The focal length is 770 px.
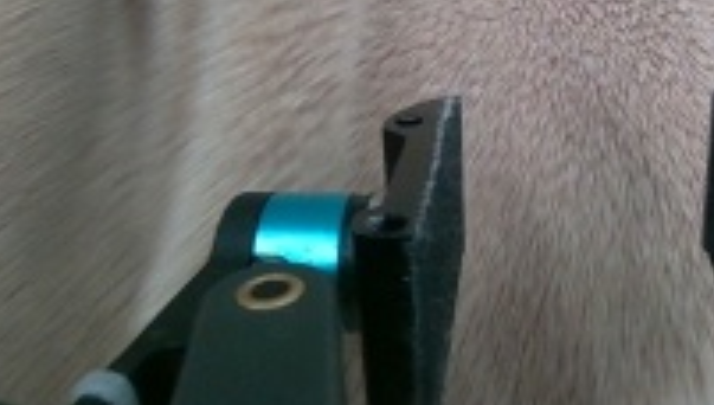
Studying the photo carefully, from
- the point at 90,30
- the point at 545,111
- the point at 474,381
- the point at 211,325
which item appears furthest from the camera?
the point at 90,30

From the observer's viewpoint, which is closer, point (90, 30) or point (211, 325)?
point (211, 325)

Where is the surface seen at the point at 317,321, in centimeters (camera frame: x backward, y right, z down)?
(-6.8, -0.3, 1.0)

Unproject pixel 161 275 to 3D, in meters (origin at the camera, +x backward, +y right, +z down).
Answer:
(-0.140, -0.032, 0.012)

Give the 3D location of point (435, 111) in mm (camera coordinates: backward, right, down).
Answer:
(-101, 10, -12)

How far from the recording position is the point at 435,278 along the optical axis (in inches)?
3.27

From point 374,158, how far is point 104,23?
7.0 centimetres

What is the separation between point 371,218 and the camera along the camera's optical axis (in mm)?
80

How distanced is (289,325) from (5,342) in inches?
3.32

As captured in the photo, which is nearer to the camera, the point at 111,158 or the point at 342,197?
the point at 342,197

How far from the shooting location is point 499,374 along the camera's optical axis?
0.413ft

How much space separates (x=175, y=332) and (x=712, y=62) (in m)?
0.12

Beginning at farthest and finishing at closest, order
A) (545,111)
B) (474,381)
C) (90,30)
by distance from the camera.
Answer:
(90,30) → (545,111) → (474,381)

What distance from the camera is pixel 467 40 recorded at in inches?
6.20

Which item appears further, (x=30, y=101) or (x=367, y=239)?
(x=30, y=101)

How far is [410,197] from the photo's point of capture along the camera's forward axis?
8.1 cm

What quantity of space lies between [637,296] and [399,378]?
0.225 feet

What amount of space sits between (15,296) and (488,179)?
81 mm

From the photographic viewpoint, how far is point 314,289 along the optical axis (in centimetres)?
7.2

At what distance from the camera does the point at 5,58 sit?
168 millimetres

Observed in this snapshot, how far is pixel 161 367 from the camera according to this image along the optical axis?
0.07 m

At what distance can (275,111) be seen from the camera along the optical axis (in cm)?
15.4
